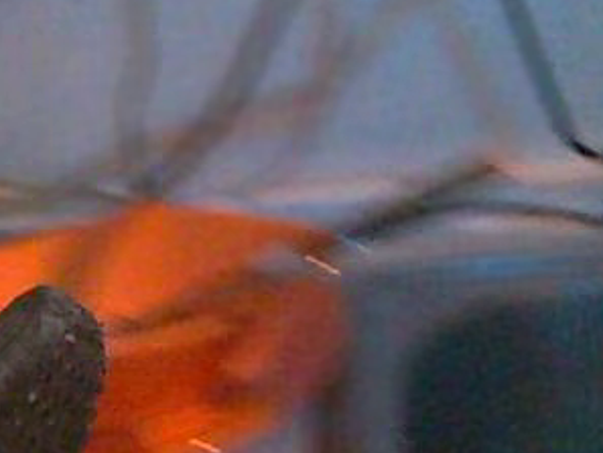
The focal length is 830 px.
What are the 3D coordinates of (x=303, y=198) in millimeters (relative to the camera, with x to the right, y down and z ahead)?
(1, -18, 537)

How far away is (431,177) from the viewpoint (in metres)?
0.530

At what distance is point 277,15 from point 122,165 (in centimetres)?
13.9

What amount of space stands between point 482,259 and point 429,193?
0.214ft

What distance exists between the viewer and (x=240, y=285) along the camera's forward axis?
1.085 ft

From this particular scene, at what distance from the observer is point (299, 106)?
1.694ft

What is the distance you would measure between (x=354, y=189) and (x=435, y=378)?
170 mm

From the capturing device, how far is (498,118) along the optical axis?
0.510 meters

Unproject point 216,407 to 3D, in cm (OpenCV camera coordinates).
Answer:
(-3.5, 7.4, 32.9)

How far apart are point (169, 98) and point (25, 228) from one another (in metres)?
0.137

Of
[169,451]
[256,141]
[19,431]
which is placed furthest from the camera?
[256,141]

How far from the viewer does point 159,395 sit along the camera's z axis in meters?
0.307

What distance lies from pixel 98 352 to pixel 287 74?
0.423 metres

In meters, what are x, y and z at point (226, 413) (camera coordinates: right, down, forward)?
(-0.031, 0.076, 0.328)

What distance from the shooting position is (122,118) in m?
0.523

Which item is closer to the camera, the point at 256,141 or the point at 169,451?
the point at 169,451

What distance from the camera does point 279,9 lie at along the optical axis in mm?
494

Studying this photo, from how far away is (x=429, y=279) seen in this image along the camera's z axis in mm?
466

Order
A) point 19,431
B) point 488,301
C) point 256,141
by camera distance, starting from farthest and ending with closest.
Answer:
point 256,141 > point 488,301 > point 19,431

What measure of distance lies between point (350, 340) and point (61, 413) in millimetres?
321

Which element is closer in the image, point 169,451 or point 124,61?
point 169,451

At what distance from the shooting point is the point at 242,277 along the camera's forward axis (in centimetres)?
33.1
